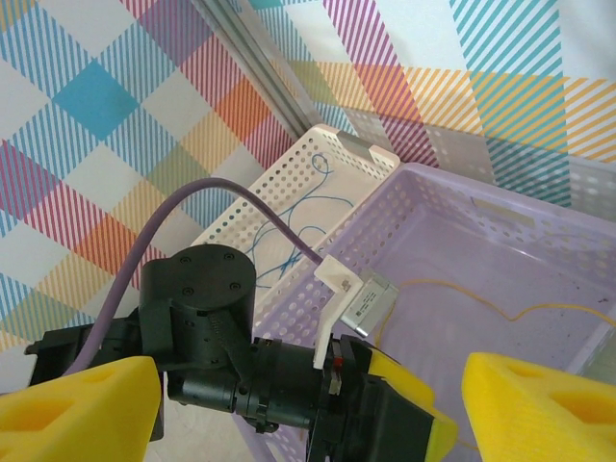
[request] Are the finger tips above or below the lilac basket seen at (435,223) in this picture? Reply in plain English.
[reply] The finger tips appear below the lilac basket seen at (435,223) in the picture.
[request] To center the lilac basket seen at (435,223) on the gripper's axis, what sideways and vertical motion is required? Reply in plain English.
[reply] Move 0.162 m right and 0.127 m down.
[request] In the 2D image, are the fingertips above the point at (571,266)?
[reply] No.
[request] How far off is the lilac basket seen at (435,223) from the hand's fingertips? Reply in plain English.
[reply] About 0.417 m from the lilac basket.
